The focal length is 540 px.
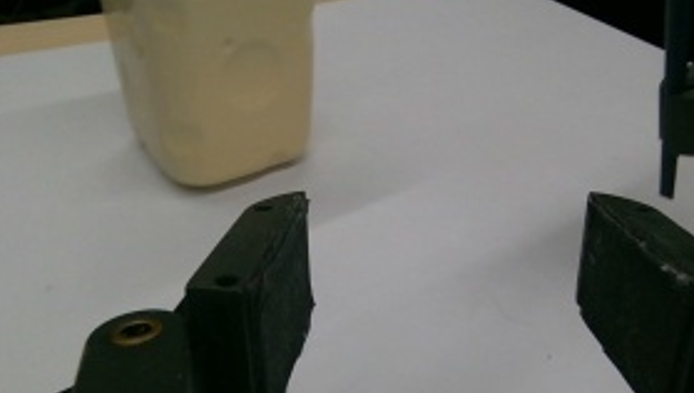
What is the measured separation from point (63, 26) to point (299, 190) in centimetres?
31.4

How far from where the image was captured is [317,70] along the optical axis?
1.362 feet

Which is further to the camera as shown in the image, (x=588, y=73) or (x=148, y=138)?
(x=588, y=73)

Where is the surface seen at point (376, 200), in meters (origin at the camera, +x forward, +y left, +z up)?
(0.296, -0.017, -0.002)

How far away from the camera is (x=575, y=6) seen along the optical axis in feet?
4.04

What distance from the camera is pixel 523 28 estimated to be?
52.1 centimetres

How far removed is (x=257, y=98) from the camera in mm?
270

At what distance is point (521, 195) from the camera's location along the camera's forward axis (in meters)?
0.31

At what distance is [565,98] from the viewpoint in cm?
41.1

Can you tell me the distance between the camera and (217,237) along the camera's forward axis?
0.875 ft

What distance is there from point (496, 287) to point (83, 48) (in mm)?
339

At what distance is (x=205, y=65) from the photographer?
245 millimetres

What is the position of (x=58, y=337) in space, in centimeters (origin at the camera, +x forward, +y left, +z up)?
(21.8, 11.0, -5.5)

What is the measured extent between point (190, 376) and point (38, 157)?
0.28m

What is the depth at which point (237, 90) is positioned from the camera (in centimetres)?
26.1

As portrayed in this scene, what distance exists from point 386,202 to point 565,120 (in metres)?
0.17

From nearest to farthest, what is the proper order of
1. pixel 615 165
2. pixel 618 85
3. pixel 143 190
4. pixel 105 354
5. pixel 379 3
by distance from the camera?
pixel 105 354
pixel 143 190
pixel 615 165
pixel 618 85
pixel 379 3

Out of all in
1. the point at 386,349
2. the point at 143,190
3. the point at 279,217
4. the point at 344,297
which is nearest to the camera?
the point at 279,217

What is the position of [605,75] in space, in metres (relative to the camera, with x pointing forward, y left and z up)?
(0.450, -0.223, 0.105)

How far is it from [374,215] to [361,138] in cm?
7.5

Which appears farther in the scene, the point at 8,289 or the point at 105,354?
the point at 8,289

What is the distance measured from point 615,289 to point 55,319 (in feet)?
0.70

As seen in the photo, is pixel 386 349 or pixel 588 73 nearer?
pixel 386 349
